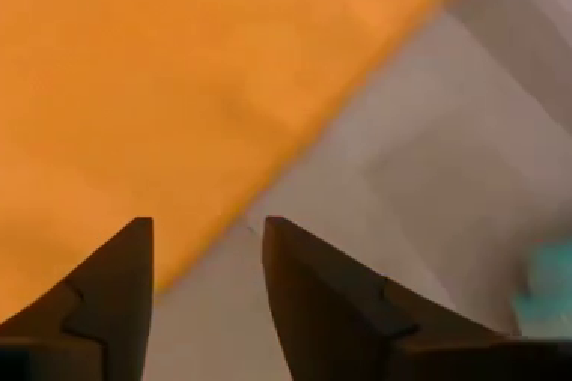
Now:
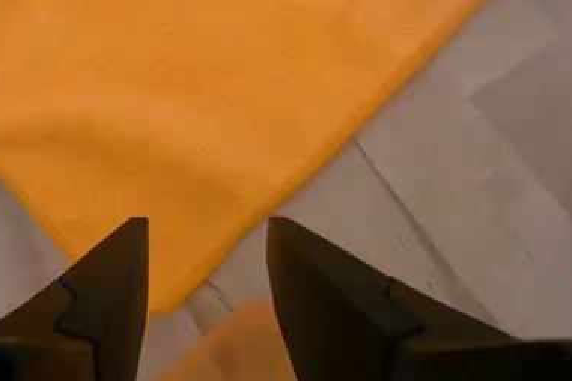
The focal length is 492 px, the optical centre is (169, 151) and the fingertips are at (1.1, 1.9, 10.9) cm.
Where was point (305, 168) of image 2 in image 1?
[191, 251]
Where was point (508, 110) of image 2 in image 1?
[397, 182]
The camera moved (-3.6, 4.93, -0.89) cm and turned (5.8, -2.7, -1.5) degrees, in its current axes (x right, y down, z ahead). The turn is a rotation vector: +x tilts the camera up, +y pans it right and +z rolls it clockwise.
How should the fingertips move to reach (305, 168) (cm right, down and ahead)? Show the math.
In image 1: (191, 251)
Lens distortion: small
Without the rotation = (191, 251) rotated by (-5.8, 2.7, 1.5) degrees = (212, 305)
Disparity in y = 305 - 168 = 137 px
Pixels from centre = 305 - 151 = 154 px
Depth = (focal length × move down - pixels from centre × move ahead) / disparity = (492 × 4.93 - 154 × (-0.89)) / 137 = (2425.56 - (-137.06)) / 137 = 2562.62 / 137 = 18.7 cm
Right of the camera = (x - centre x) × depth / focal length = (305 - 169) × 18.7 / 492 = 5.2 cm
Down from the camera = (y - centre y) × depth / focal length = (168 - 151) × 18.7 / 492 = 0.6 cm
From the fingertips = (right, down, depth) - fingertips = (5.2, 0.6, 18.7) - (1.1, 1.9, 10.9) = (4.1, -1.3, 7.8) cm
If I closed now, would that point be between the fingertips? no
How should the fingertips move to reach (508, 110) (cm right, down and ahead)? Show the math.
In image 1: (397, 182)
Lens distortion: small
Without the rotation = (397, 182) rotated by (-5.8, 2.7, 1.5) degrees = (427, 240)
Disparity in y = 240 - 110 = 130 px
Pixels from centre = 240 - 151 = 89 px
Depth = (focal length × move down - pixels from centre × move ahead) / disparity = (492 × 4.93 - 89 × (-0.89)) / 130 = (2425.56 - (-79.21)) / 130 = 2504.77 / 130 = 19.3 cm
Right of the camera = (x - centre x) × depth / focal length = (508 - 169) × 19.3 / 492 = 13.3 cm
Down from the camera = (y - centre y) × depth / focal length = (110 - 151) × 19.3 / 492 = -1.6 cm
From the fingertips = (right, down, depth) - fingertips = (13.3, -1.6, 19.3) - (1.1, 1.9, 10.9) = (12.2, -3.5, 8.4) cm
If I closed now, would that point be between the fingertips? no
